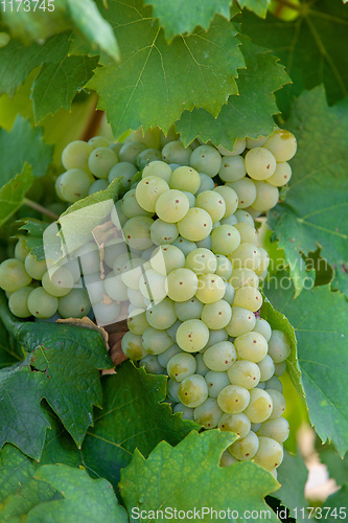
Planning a pinch grasp on the pale yellow-green grape seen at (192, 336): how wide is it? Reply in plain English.

Looks like 14 millimetres.

Report the point-to-point distance between the vine stem seen at (40, 208) and the grape leaf seen at (196, 478). Reply in plain English.

Estimated: 156 millimetres.

What's the physical length of the green grape seen at (149, 191)? Reply in plain English.

Best guess, 14 millimetres.

Can I get the width of the vine stem seen at (40, 208)? Reply in plain English.

Roughly 3 millimetres.

